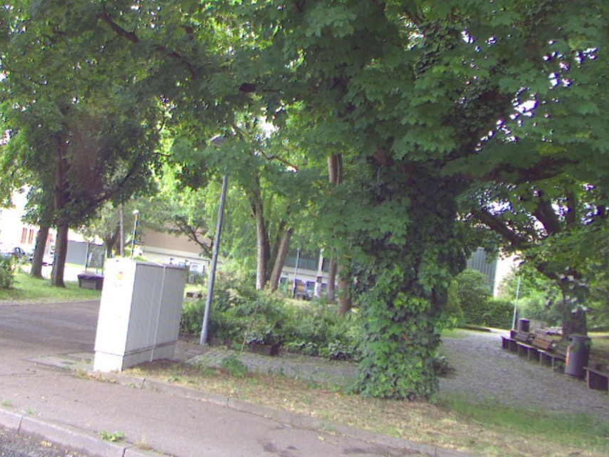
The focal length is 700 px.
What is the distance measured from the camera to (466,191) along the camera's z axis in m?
8.95

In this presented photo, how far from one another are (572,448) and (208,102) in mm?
6696

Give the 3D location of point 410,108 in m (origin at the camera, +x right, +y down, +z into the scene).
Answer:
(0.90, -1.02, 6.60)

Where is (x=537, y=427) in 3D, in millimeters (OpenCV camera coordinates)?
(2733, 2315, 9145)

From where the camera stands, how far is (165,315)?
9.49 m

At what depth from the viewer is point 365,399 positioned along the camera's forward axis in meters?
8.80

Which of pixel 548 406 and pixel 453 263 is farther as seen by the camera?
pixel 548 406

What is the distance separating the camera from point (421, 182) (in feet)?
28.5

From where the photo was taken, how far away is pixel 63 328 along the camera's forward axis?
1323cm

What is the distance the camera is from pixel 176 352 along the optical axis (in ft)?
34.0

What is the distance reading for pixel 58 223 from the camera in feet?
85.2

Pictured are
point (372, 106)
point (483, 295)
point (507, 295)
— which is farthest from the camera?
point (507, 295)

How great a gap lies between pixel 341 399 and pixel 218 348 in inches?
213

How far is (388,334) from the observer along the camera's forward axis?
8.89m

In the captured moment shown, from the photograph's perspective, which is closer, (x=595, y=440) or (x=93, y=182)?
(x=595, y=440)

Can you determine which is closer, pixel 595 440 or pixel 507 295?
pixel 595 440

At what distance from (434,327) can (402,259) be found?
0.86m

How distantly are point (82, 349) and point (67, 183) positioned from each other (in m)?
16.6

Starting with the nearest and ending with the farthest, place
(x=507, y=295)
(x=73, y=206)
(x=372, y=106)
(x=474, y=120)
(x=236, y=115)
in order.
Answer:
1. (x=372, y=106)
2. (x=474, y=120)
3. (x=236, y=115)
4. (x=73, y=206)
5. (x=507, y=295)

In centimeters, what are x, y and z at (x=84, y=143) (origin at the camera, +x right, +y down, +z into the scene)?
(-749, -280, 2328)

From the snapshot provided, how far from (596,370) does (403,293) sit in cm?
1259

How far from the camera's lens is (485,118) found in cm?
876

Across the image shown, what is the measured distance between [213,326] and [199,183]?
1400cm
